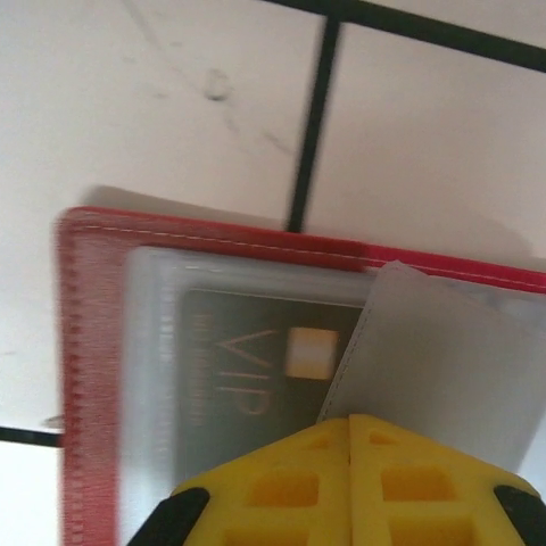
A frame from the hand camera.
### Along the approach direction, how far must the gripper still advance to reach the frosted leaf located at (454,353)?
0.4 in

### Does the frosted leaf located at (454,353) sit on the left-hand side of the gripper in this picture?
no

